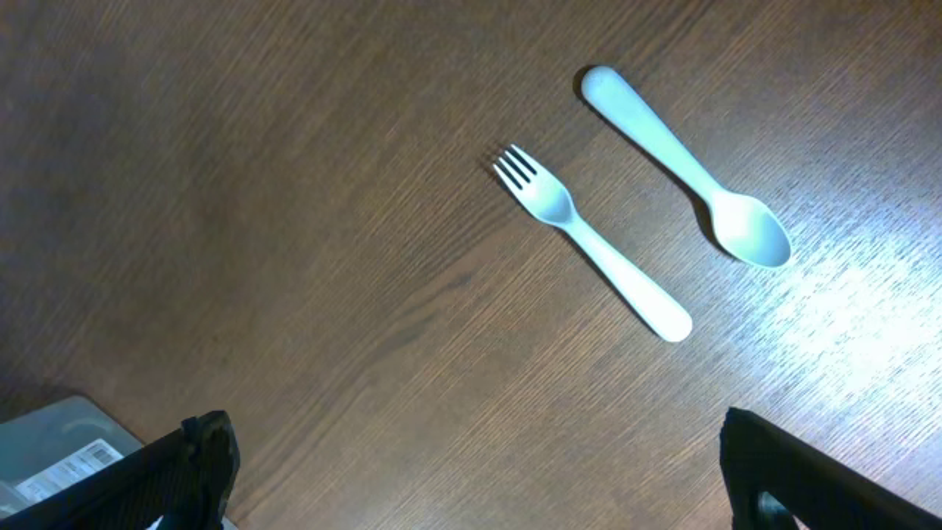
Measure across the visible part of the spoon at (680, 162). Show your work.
True size ≈ 16.1 cm
Opposite edges: (588, 70), (782, 264)
Apparent size = √((782 − 588)² + (264 − 70)²) = 274 px
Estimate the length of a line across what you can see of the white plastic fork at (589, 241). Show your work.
True size ≈ 16.1 cm
Opposite edges: (501, 154), (685, 337)
Apparent size = √((685 − 501)² + (337 − 154)²) = 260 px
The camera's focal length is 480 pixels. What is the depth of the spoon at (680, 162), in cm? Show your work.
Distance = focal length × true size / apparent size = 480 × 16.1 / 274 = 28.2 cm
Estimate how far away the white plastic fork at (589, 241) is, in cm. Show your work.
Distance = focal length × true size / apparent size = 480 × 16.1 / 260 = 29.7 cm
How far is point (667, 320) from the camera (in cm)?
29.5
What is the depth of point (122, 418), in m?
0.34
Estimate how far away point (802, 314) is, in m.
0.29
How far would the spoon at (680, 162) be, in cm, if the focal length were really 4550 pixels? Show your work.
Distance = focal length × true size / apparent size = 4550 × 16.1 / 274 = 267.4 cm
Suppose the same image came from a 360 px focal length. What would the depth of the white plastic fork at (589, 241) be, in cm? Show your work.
Distance = focal length × true size / apparent size = 360 × 16.1 / 260 = 22.3 cm
